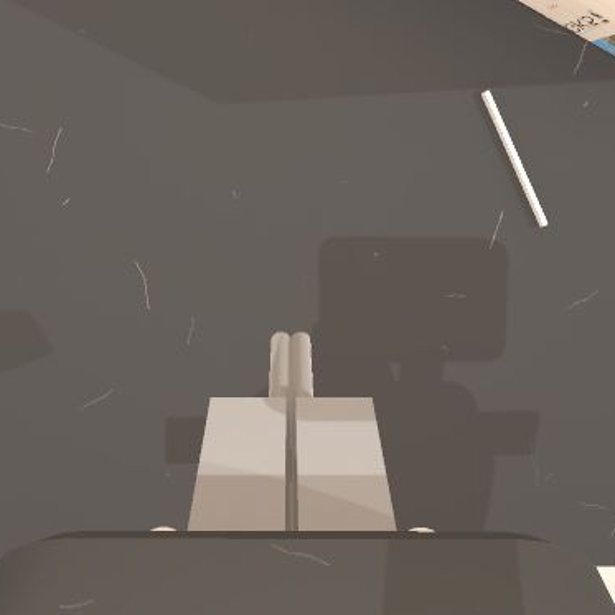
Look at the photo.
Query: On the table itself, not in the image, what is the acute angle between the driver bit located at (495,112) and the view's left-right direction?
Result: 62 degrees
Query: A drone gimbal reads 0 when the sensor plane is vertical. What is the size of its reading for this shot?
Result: 75 degrees
